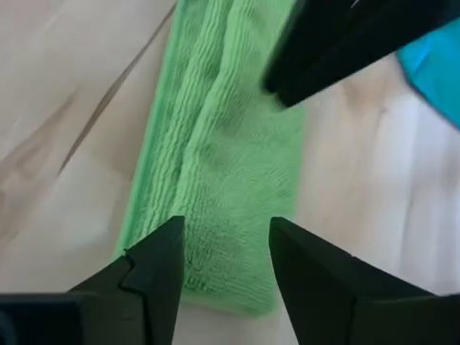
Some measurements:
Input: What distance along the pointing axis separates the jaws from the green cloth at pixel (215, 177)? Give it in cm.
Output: Along the gripper's pointing direction, the green cloth at pixel (215, 177) lies ahead of the fingertips by 4.0 cm.
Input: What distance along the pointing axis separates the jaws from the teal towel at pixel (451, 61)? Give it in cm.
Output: Along the gripper's pointing direction, the teal towel at pixel (451, 61) lies ahead of the fingertips by 25.1 cm.
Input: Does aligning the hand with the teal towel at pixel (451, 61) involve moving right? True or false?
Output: true
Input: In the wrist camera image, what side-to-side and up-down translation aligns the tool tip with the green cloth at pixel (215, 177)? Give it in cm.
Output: Getting the TCP in line with the green cloth at pixel (215, 177) takes 0.3 cm left and 0.5 cm up.
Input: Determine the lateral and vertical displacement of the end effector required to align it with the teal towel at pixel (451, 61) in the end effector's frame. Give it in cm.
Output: The sideways and vertical offset from the gripper's axis to the teal towel at pixel (451, 61) is 25.5 cm right and 5.8 cm up.
